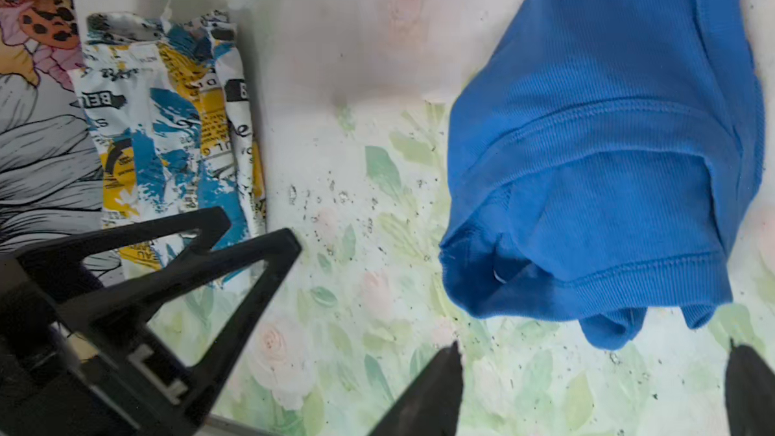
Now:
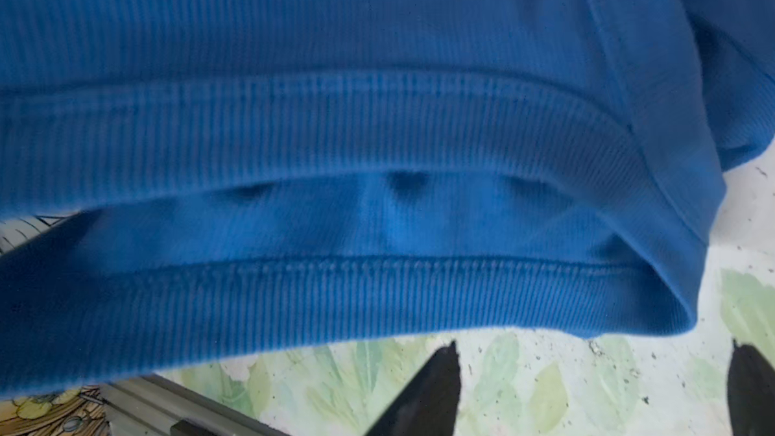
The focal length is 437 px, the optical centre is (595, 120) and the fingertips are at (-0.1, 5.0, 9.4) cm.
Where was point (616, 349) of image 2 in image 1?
[631, 358]
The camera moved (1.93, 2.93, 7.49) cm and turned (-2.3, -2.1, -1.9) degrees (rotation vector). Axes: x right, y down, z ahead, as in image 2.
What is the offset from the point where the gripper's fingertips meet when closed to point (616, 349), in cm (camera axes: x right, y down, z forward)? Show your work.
Same point in image 1: (631, 358)
Lens distortion: small
With the camera's turn undone = (631, 358) rotated by (2.3, 2.1, 1.9) degrees = (639, 338)
Shift in x = 639 - 616 = 23 px
Pixels from centre = 639 - 595 = 44 px
Depth = (focal length * move right - pixels from centre * move ahead) / shift = (437 * 1.93 - 44 * 7.49) / 23 = (843.41 - 329.56) / 23 = 513.85 / 23 = 22.3 cm
Right of the camera: about 1.1 cm
Down from the camera: about 10.9 cm
Offset = (right, down, depth) - fingertips = (1.1, 10.9, 22.3) - (-0.1, 5.0, 9.4) = (1.2, 5.9, 12.9) cm
Between the fingers? no
